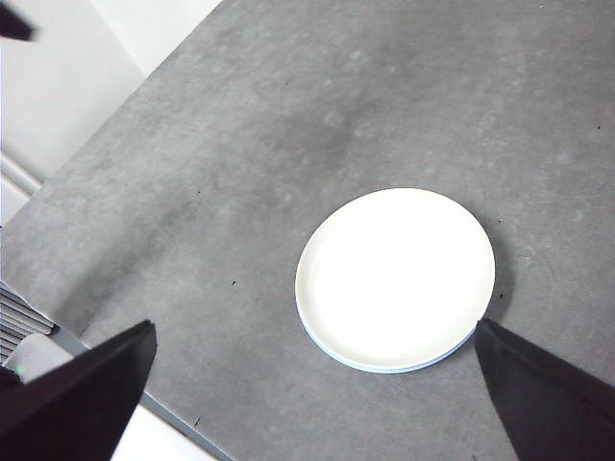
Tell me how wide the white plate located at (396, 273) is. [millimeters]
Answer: 199 mm
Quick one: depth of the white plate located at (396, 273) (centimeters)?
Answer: 45.9 cm
